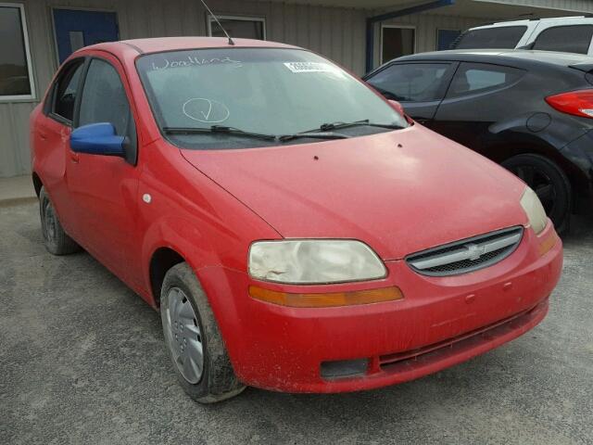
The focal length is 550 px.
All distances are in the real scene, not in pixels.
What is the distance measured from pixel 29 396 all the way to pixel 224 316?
3.79ft

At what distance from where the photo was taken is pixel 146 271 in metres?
2.67

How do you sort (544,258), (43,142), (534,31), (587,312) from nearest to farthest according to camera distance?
1. (544,258)
2. (587,312)
3. (43,142)
4. (534,31)

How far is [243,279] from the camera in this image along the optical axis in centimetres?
203

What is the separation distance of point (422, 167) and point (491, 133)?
7.46 feet

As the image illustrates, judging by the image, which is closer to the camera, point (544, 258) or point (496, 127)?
point (544, 258)

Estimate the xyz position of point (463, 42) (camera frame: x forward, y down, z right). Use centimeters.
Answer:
(755, -246, 228)

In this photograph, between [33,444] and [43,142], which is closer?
[33,444]

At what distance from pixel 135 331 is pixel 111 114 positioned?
125 cm

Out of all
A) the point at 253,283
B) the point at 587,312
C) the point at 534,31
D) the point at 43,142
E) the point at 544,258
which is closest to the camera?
the point at 253,283

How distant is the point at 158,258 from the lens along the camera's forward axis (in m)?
2.61

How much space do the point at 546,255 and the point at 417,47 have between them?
1054 centimetres

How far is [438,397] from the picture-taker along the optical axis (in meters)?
2.50

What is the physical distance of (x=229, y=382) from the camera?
229 centimetres

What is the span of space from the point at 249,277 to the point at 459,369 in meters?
1.30

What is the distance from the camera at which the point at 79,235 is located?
370 centimetres

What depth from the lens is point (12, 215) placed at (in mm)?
5918

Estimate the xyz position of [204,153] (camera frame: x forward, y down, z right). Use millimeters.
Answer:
(2512, -313, -418)

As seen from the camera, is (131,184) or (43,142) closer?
(131,184)

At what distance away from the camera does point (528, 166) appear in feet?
14.5

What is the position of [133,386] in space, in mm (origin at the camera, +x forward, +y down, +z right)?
(2617, 773, -768)

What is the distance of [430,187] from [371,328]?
2.45ft

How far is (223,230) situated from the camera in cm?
213
